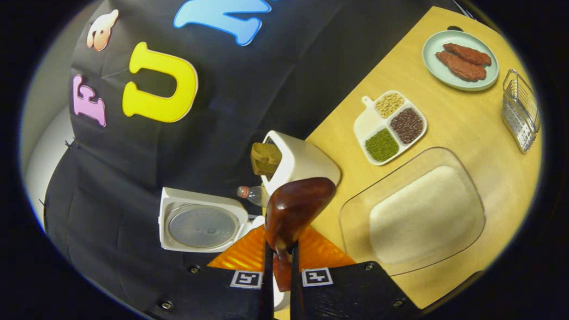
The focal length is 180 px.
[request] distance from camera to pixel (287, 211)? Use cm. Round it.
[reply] Approximately 8cm.
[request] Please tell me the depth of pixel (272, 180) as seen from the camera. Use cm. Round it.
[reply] Approximately 41cm.
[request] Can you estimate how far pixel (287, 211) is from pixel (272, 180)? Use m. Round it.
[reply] Approximately 0.33m.
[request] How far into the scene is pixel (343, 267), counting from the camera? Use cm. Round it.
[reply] Approximately 7cm.
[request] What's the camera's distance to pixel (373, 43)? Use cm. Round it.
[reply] Approximately 39cm.
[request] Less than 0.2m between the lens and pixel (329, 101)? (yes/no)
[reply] No.
